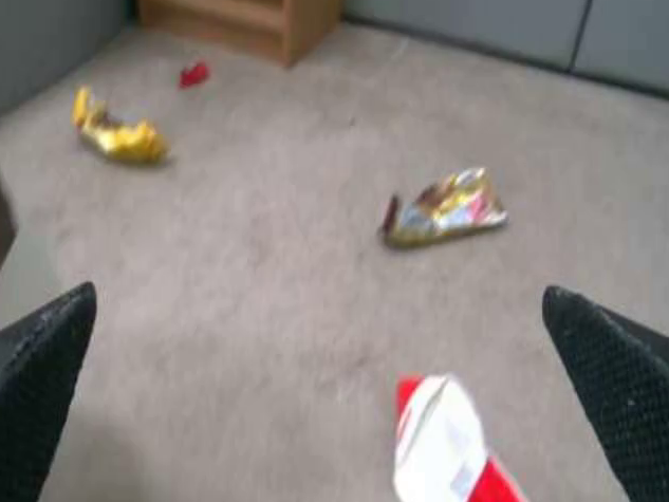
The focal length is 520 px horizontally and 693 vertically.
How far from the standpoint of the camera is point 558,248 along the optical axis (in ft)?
2.291

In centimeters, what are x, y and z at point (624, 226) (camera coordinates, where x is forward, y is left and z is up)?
(74.3, -38.7, 2.3)

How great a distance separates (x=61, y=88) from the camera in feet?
3.048

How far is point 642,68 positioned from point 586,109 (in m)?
0.174

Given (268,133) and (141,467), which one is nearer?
(141,467)

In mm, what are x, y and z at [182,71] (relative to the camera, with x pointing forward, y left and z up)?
(982, 299, 263)

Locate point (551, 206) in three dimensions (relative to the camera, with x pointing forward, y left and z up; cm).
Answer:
(76.6, -30.2, 4.6)

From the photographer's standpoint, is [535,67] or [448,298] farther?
[535,67]

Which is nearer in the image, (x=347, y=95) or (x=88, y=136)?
(x=88, y=136)

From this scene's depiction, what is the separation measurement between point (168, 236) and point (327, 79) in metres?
0.474

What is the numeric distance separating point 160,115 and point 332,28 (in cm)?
49.3

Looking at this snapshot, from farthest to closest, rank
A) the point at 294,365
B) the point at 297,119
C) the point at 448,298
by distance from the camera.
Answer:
the point at 297,119 → the point at 448,298 → the point at 294,365

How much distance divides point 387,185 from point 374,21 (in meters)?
0.584

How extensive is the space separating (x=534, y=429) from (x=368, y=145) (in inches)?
18.08

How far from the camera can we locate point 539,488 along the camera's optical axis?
45.5 cm

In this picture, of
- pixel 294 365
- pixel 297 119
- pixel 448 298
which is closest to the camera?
pixel 294 365

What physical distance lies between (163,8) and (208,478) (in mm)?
964

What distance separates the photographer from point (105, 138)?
76.8 centimetres

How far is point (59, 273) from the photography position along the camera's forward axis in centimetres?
58.9

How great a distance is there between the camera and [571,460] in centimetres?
47.8

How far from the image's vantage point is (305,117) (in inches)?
35.79

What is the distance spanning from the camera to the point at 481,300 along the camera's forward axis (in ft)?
1.996

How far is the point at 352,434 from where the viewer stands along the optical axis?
0.466 m
